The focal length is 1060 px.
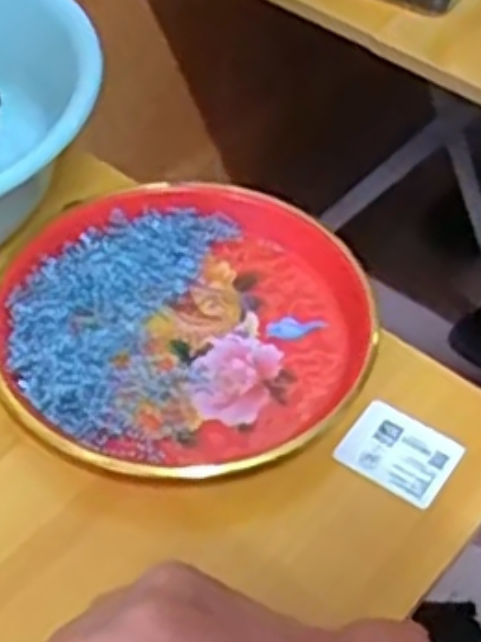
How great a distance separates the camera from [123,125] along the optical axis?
1.145 meters

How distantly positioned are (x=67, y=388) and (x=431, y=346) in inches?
30.72

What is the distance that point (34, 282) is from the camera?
62.0 cm

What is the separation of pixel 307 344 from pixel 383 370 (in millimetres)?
47

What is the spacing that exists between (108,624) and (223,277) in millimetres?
298

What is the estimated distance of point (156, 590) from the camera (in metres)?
0.396

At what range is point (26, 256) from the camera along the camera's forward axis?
64.5cm

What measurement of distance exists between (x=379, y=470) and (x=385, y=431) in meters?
0.024

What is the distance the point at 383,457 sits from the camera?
1.881 ft

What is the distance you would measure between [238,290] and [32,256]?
127mm

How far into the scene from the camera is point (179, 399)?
0.588 metres

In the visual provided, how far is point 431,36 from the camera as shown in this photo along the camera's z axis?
0.831 m

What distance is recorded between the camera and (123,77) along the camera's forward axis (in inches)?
43.57

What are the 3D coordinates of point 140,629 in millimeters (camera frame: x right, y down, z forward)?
(-36, 111, 383)

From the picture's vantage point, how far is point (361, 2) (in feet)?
2.771

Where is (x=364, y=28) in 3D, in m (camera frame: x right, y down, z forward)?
(0.099, -0.233, 0.835)

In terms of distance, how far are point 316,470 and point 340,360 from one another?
0.076m

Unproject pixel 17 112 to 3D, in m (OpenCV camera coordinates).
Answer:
(-0.152, -0.143, 0.726)
